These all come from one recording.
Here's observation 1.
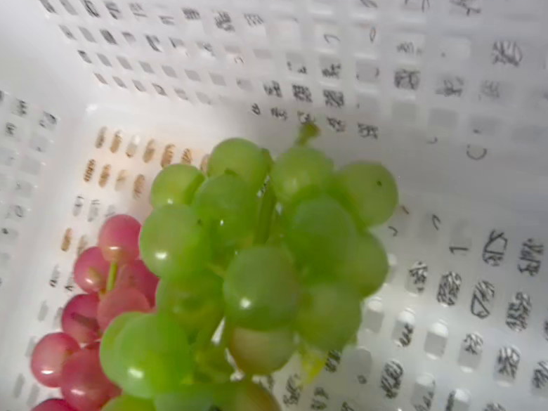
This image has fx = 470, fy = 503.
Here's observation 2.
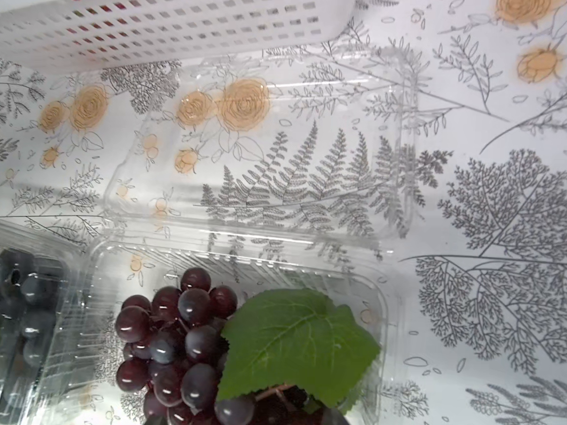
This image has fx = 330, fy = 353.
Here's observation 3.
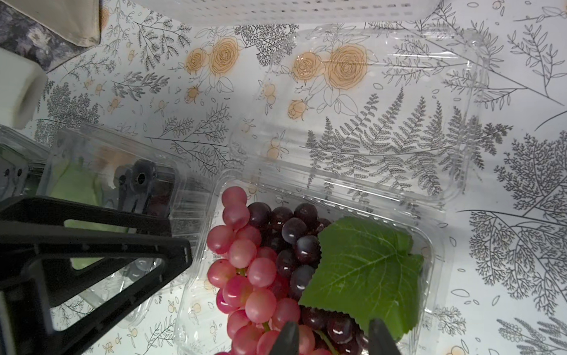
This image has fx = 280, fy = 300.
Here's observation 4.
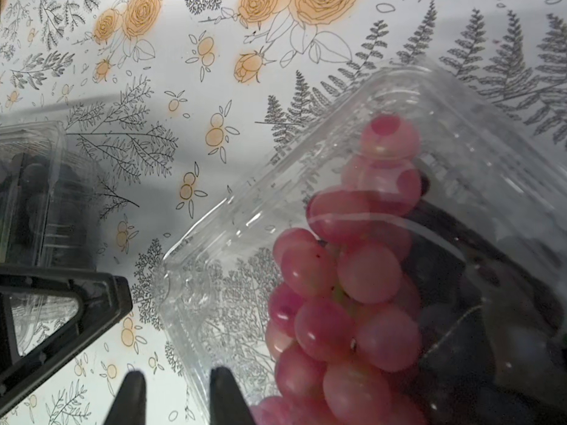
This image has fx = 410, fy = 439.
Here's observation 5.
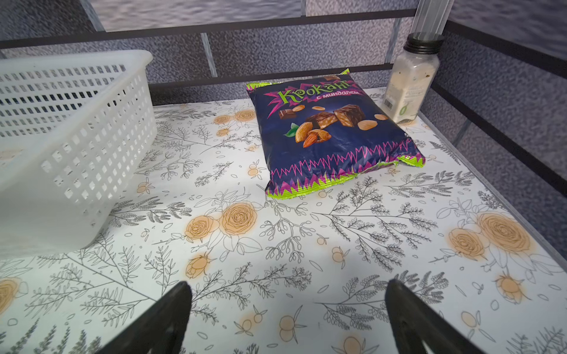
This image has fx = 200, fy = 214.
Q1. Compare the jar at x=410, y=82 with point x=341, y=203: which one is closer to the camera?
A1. point x=341, y=203

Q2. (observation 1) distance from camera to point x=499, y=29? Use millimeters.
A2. 113 mm

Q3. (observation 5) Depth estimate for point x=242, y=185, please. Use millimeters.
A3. 244 mm

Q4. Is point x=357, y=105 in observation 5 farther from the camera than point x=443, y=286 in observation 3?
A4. yes

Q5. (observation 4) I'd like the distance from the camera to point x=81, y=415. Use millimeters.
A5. 265 mm

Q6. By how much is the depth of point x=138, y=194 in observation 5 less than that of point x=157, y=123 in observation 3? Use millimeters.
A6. 115 mm

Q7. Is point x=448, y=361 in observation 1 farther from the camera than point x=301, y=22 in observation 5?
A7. no

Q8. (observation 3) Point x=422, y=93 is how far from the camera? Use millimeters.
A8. 203 mm

